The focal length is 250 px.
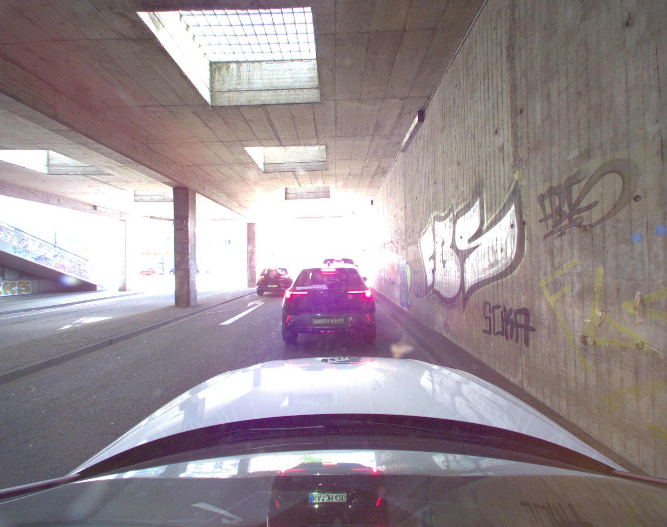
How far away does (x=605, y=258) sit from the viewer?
192 centimetres

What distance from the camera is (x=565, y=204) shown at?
2.21 m

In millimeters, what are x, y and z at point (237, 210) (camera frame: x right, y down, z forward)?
(-5168, -2597, 12803)

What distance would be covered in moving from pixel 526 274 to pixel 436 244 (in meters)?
2.44

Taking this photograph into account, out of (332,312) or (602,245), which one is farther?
(332,312)

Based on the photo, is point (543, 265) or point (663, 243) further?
point (543, 265)

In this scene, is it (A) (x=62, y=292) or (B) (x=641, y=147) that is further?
(A) (x=62, y=292)

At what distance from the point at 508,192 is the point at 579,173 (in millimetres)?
849

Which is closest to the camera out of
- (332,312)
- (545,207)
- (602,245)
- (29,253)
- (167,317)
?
(602,245)

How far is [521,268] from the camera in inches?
109

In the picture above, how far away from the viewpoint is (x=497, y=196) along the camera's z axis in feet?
10.3

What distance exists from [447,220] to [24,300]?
1835 centimetres

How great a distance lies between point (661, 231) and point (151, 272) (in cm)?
5553

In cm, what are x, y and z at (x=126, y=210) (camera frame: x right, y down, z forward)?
(-1258, -301, 1485)

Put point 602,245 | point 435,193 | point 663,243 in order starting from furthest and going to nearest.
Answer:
point 435,193
point 602,245
point 663,243

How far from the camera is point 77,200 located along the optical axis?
1244 centimetres

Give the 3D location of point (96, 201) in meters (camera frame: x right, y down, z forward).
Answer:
(-12.28, -3.02, 12.68)

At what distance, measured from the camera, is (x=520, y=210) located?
2767 millimetres

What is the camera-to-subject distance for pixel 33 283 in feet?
45.4

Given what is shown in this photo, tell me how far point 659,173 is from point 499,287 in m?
1.79

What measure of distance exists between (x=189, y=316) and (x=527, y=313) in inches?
315

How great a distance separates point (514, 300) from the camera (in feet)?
9.53

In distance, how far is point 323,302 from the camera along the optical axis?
4.35m
